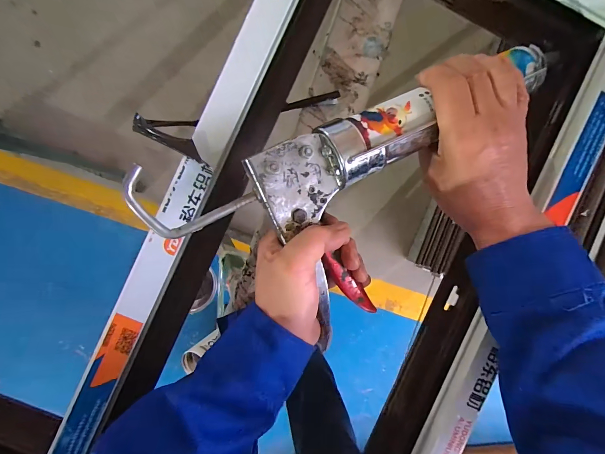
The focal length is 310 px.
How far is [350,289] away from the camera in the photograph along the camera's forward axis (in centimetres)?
27.6

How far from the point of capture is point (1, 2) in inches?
41.94

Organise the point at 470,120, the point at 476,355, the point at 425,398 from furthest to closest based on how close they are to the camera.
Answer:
the point at 425,398
the point at 476,355
the point at 470,120

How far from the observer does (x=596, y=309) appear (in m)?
0.219

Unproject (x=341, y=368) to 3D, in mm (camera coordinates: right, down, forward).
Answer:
(140, 511, 1112)

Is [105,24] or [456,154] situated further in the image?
[105,24]

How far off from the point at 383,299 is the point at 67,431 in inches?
41.16

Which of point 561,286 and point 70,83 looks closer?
point 561,286

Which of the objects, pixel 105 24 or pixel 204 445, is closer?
pixel 204 445

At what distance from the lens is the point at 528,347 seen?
0.758ft

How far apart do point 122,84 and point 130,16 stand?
320mm

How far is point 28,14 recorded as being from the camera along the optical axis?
111.0 centimetres

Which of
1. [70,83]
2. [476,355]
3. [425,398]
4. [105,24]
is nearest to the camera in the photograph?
[476,355]

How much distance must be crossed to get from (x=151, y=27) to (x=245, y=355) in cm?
165.3

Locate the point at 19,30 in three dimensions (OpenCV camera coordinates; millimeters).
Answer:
(-998, -694, 1089)

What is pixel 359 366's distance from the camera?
112.3 cm

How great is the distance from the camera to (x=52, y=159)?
104.7 cm

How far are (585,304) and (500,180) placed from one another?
0.345 ft

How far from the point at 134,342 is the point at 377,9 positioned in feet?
1.320

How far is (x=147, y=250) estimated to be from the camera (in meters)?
0.256

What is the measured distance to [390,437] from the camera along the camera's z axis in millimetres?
340

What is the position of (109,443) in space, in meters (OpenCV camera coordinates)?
(-0.150, 0.169, 0.241)

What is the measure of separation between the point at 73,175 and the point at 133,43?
2.200ft
